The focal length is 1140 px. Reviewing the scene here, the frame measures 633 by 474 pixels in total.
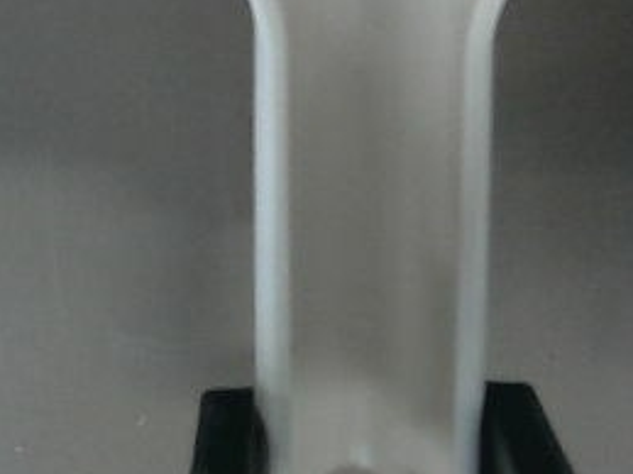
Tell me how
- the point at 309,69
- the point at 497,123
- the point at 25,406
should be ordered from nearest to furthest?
the point at 309,69 → the point at 497,123 → the point at 25,406

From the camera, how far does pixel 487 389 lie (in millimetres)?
153

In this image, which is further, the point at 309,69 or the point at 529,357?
the point at 529,357

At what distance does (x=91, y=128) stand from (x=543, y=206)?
88 millimetres

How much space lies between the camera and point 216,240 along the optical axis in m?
0.23

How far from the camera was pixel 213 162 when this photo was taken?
0.22 metres

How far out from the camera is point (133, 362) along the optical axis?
0.23 meters

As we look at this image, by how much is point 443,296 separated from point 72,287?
0.10 meters

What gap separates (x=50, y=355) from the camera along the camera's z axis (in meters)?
0.23

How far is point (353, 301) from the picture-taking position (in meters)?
0.16

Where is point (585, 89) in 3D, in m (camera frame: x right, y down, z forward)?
(0.050, -0.028, 0.213)

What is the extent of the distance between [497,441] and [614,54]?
0.320 ft

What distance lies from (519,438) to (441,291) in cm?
2.3

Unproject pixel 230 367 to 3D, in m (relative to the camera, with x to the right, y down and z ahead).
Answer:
(-0.018, 0.027, 0.236)

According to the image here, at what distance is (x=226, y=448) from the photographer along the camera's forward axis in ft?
0.45

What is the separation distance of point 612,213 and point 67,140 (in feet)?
0.35

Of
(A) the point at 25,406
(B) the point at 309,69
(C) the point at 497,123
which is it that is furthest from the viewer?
(A) the point at 25,406

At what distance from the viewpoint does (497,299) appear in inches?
9.04

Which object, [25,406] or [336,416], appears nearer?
[336,416]

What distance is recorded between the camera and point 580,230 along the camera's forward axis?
0.22m

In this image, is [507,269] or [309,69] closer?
[309,69]

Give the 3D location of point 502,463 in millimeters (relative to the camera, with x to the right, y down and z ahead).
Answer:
(22, 27, 137)

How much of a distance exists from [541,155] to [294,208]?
0.08 metres
